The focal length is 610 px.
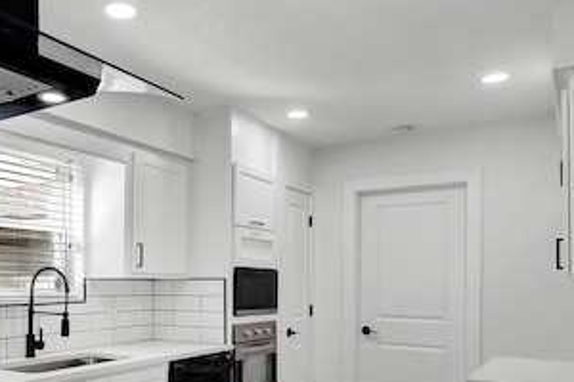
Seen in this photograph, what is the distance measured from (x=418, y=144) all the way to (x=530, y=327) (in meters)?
1.58

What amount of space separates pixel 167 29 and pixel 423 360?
10.6 ft

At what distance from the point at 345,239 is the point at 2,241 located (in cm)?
286

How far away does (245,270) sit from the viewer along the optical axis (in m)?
4.16

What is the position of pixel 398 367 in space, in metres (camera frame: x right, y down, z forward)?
(0.87, 1.41, 4.90)

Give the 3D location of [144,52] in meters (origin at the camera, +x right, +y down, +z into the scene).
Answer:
(-0.74, -0.70, 3.15)

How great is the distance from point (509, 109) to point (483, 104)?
0.91 ft

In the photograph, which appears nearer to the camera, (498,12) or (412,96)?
(498,12)

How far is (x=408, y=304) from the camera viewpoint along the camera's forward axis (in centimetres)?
494

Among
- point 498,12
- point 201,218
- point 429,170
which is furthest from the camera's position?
point 429,170

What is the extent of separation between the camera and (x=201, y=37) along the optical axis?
301cm

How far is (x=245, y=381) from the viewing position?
159 inches

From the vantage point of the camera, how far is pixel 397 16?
9.61 ft

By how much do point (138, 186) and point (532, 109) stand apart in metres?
2.71

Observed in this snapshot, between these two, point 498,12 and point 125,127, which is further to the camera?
point 125,127

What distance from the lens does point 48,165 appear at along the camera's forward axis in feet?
11.1

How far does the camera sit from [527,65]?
3.63 m

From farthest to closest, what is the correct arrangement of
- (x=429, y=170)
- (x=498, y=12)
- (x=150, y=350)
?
(x=429, y=170)
(x=150, y=350)
(x=498, y=12)

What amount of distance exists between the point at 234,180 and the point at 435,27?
1599mm

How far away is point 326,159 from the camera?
5.35m

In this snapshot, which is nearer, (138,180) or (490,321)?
(138,180)

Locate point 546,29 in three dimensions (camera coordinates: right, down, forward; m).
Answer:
(1.16, -0.72, 3.14)

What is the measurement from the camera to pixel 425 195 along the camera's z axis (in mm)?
5022
